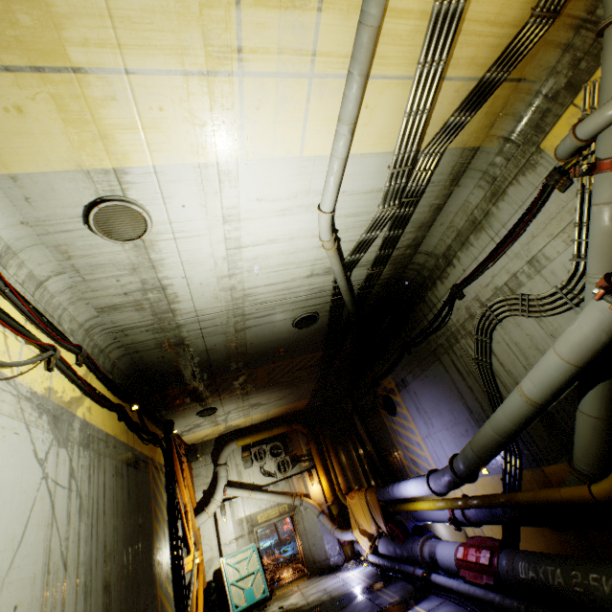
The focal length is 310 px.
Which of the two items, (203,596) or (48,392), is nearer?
(48,392)

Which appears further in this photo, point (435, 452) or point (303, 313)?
point (435, 452)

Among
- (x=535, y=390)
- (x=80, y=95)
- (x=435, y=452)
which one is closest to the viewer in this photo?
(x=80, y=95)

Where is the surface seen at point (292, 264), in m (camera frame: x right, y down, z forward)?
(-0.30, -0.90, 6.68)

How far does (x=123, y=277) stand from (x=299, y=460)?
14.5 metres

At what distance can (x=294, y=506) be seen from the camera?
15.5 m

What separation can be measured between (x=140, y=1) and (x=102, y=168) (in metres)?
1.82

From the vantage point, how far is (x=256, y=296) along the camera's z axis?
283 inches

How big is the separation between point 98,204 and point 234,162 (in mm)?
1926

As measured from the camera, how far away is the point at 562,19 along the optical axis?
13.8ft

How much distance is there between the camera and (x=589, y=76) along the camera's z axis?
4.33 m

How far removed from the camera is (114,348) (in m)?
6.96

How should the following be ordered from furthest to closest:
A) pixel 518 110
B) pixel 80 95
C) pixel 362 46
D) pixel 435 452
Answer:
1. pixel 435 452
2. pixel 518 110
3. pixel 362 46
4. pixel 80 95

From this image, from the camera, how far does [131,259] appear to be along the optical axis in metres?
5.15

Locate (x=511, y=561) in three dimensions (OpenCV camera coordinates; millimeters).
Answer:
(3990, 4958, 5964)

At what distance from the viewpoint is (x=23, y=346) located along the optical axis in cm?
417

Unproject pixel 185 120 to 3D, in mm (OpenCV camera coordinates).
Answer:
(-1472, -2264, 3725)

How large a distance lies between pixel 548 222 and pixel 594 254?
4.49 feet

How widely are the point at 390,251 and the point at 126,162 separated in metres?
5.50

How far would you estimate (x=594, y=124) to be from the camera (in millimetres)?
3677

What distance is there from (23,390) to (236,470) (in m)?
14.1

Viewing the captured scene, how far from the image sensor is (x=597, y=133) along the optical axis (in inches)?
148

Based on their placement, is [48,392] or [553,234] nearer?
[48,392]
